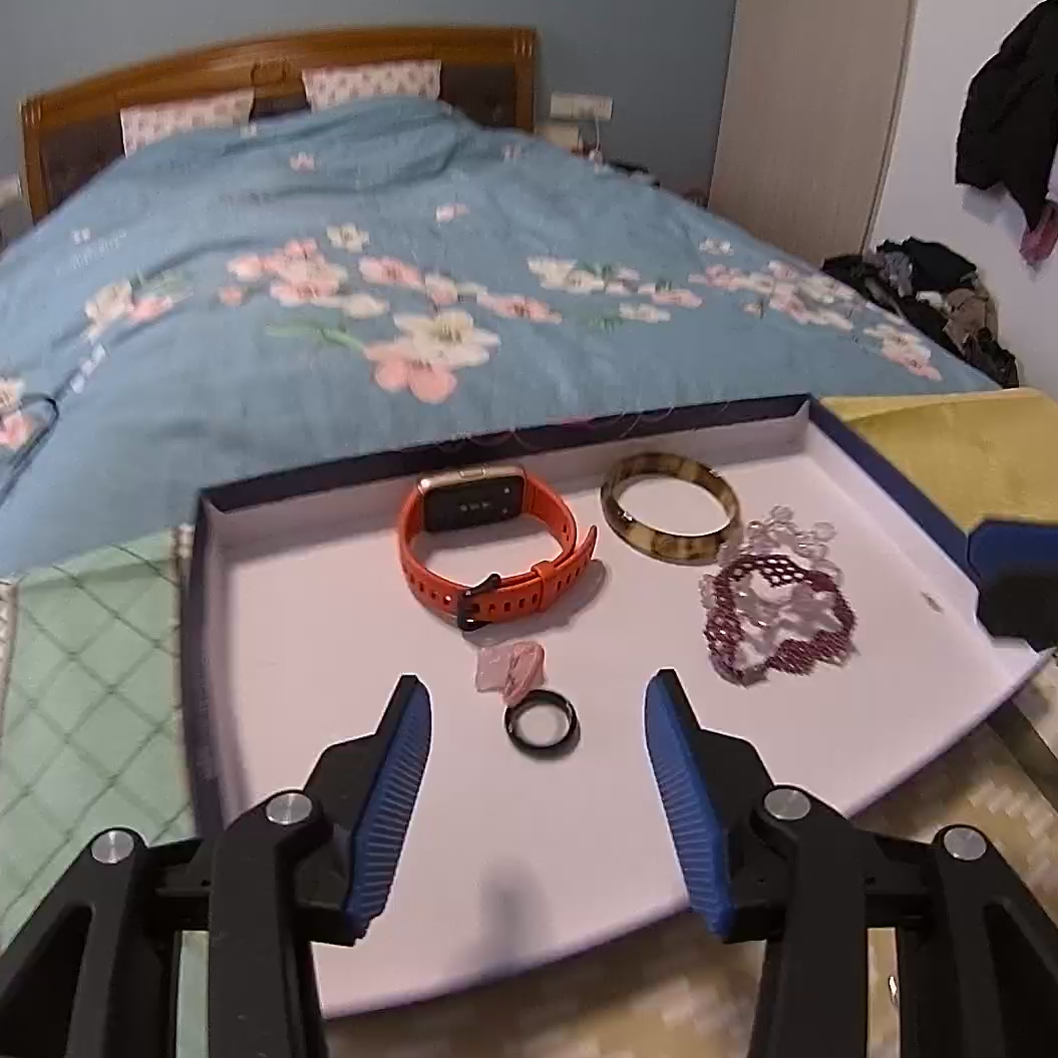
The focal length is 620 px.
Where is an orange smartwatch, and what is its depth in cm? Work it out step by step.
Position in the image: (492, 494)
Edge pixels: (414, 489), (556, 599)
Apparent span = sqrt((556 - 414)^2 + (599 - 489)^2) = 180 px
True span ≈ 6.7 cm
Depth = focal length * true span / apparent span = 620 * 6.7 / 180 = 23.1 cm
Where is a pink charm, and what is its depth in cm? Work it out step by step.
Position in the image: (515, 666)
Edge pixels: (476, 673), (543, 673)
Apparent span = 543 - 476 = 67 px
True span ≈ 2.1 cm
Depth = focal length * true span / apparent span = 620 * 2.1 / 67 = 19.4 cm
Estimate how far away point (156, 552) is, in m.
0.224
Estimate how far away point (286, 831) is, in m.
0.070
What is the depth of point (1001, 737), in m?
0.184
